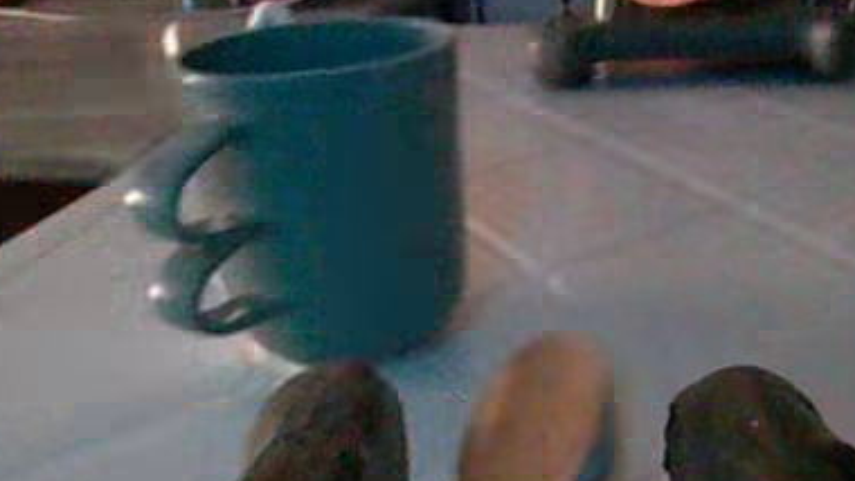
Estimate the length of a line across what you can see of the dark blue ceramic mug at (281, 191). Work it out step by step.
True size: about 8.9 cm
Endpoints: (124, 191), (462, 191)
Apparent size = 462 - 124 = 338 px
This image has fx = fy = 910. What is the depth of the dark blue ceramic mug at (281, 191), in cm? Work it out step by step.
Distance = focal length * true size / apparent size = 910 * 8.9 / 338 = 24.0 cm
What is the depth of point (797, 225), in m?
0.352
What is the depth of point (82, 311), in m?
0.345
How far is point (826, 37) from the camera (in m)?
0.501
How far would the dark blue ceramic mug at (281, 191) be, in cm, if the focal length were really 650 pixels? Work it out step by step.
Distance = focal length * true size / apparent size = 650 * 8.9 / 338 = 17.1 cm
